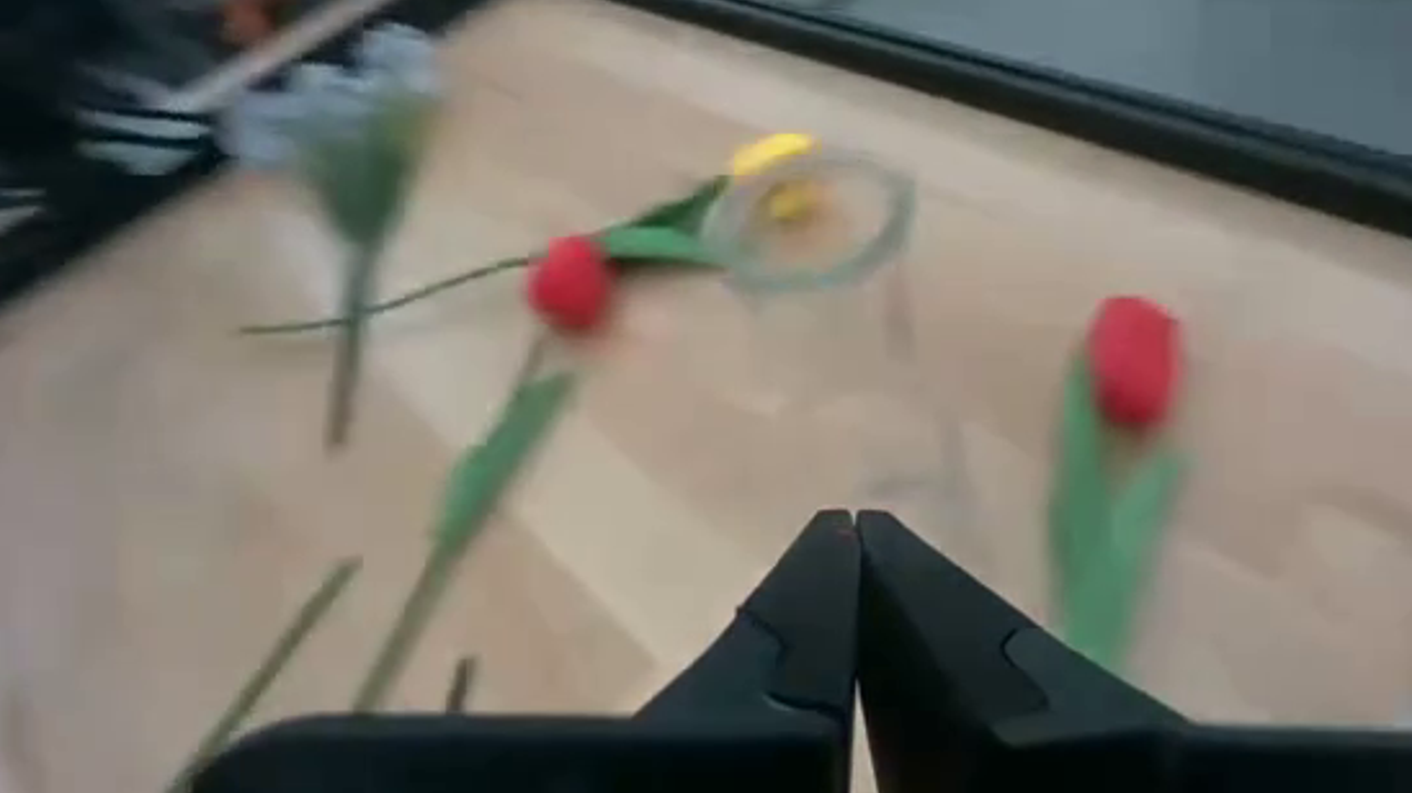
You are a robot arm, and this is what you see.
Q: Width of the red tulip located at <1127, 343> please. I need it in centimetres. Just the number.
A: 2.7
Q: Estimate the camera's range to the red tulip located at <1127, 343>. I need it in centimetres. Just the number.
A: 27.6
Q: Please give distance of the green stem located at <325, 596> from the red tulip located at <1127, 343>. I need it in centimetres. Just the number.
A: 31.4
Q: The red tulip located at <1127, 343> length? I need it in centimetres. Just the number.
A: 4.5
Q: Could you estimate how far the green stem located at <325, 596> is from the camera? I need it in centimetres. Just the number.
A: 32.7
